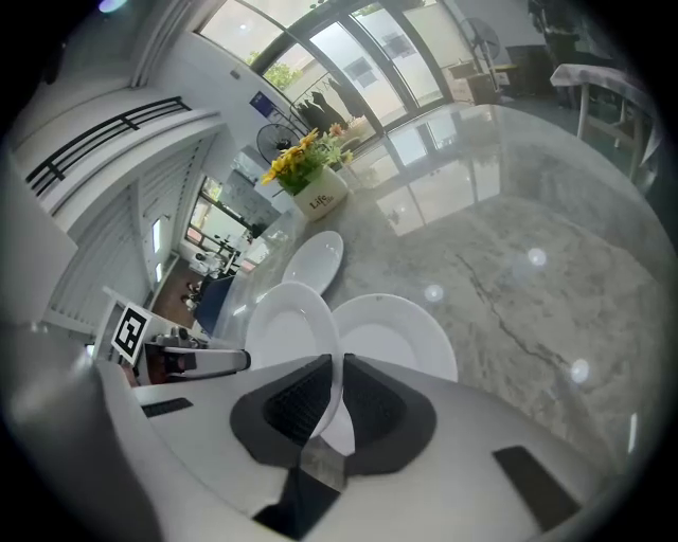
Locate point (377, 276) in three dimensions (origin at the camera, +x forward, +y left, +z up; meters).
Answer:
(0.180, -0.044, -0.004)

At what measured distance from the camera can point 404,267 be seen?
163 mm

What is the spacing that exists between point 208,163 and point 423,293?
4.467m

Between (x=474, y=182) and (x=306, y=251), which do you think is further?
(x=306, y=251)

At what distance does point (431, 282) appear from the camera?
0.447 ft

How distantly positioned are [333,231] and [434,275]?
0.678 ft

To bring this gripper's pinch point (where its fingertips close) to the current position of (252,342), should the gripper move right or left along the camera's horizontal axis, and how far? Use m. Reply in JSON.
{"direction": "left", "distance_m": 0.090}

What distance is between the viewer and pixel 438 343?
0.102 metres

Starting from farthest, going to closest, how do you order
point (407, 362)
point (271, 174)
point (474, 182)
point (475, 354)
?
point (271, 174) > point (474, 182) > point (407, 362) > point (475, 354)

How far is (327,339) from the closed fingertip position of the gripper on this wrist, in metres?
0.008

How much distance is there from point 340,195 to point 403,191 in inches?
5.70

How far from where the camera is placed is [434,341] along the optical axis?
0.343ft

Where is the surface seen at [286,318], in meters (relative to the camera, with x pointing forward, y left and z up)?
(0.141, 0.050, -0.042)

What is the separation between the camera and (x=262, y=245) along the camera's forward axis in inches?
25.05

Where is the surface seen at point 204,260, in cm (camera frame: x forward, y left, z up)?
(305.7, 317.4, 29.6)

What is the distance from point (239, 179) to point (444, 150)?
3.585 metres

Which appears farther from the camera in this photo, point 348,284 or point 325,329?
point 348,284

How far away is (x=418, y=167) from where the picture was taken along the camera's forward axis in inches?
8.87

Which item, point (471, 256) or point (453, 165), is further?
point (453, 165)

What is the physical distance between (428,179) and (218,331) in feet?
2.650

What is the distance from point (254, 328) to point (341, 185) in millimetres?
314

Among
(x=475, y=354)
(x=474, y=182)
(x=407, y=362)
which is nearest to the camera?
(x=475, y=354)

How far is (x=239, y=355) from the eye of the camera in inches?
6.05

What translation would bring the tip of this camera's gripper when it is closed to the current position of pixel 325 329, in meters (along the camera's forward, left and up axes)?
(0.009, 0.004, 0.010)

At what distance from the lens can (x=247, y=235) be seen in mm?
4259

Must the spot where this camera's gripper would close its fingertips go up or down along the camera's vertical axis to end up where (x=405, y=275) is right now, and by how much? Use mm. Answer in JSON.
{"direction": "up", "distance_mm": 51}

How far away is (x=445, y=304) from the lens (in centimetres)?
11.9
